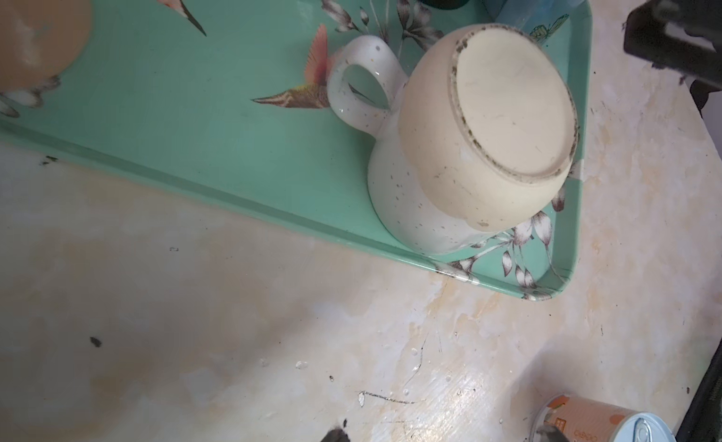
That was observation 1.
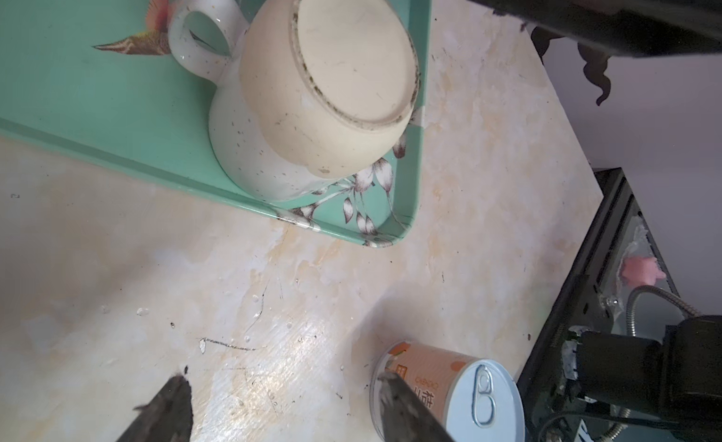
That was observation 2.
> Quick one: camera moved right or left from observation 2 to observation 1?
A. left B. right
A. left
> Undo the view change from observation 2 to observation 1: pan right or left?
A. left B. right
B. right
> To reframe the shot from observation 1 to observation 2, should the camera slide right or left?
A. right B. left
A. right
